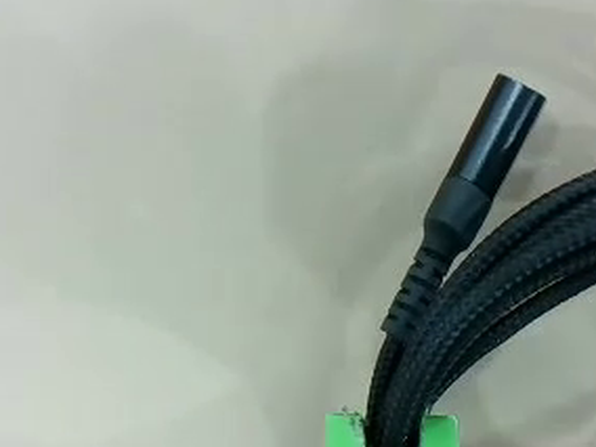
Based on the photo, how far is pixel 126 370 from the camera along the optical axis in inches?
7.01

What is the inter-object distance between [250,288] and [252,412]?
0.032 m

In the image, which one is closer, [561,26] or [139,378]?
[561,26]

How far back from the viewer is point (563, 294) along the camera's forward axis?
14.3 cm

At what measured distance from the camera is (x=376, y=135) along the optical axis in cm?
16.3

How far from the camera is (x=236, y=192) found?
6.58 inches

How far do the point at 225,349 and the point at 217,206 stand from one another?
0.111 feet

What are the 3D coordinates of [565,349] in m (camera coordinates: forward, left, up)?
(0.173, -0.064, -0.030)

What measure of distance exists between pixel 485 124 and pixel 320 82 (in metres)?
0.042

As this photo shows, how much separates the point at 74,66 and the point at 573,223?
0.359 ft

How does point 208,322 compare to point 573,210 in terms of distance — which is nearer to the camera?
point 573,210

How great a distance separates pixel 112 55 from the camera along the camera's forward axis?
0.161 meters

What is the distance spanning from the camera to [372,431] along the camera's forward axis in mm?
141

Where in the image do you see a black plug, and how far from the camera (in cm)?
(483,154), 13.3 cm

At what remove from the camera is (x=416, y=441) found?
0.453 feet

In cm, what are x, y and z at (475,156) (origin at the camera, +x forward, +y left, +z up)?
(13.3, -3.2, 1.2)

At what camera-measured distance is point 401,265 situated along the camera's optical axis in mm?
170
